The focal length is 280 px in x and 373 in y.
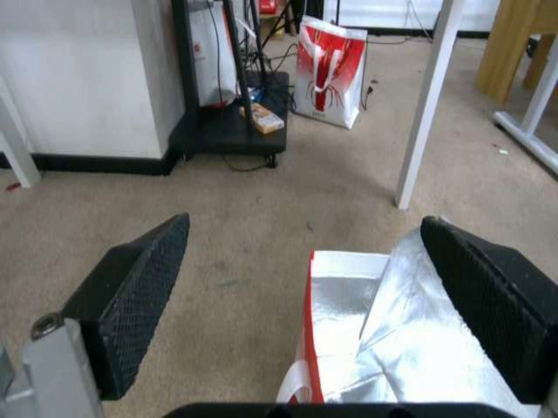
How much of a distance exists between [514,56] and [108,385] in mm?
2047

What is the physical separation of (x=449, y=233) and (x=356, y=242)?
705 mm

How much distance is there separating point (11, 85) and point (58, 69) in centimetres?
16.3

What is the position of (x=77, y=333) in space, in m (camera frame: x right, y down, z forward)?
(-0.045, 0.020, 0.061)

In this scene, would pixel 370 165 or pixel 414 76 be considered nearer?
pixel 370 165

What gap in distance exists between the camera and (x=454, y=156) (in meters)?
1.135

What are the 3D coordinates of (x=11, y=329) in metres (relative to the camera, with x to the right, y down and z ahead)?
(-0.562, 0.186, 0.584)

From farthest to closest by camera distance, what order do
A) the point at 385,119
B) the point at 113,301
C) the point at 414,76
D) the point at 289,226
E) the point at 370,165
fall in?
the point at 414,76
the point at 385,119
the point at 370,165
the point at 289,226
the point at 113,301

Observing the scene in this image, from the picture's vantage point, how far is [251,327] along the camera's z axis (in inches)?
23.76

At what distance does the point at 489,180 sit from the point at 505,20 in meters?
1.007

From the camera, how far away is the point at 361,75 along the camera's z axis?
1.250 m

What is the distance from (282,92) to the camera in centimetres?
129.7

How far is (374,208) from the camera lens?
895 mm

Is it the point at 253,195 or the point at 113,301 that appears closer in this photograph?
the point at 113,301

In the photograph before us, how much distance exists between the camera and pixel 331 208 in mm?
888

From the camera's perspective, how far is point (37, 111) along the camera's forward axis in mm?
881

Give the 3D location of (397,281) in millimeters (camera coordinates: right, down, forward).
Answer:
(140, 63, 335)

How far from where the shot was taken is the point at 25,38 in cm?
78.4

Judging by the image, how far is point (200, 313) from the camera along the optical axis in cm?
62.2

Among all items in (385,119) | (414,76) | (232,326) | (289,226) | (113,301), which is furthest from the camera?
(414,76)

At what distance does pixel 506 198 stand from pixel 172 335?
1073 millimetres

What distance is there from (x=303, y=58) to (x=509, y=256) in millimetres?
1248

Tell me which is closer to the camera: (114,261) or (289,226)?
(114,261)
